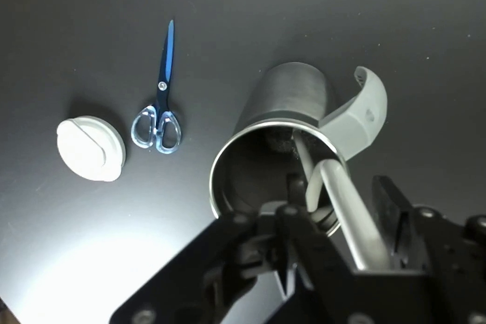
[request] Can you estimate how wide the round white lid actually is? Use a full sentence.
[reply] For the round white lid, the width is 89 millimetres.
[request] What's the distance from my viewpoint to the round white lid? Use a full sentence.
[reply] The round white lid lies at roughly 440 millimetres from the camera.
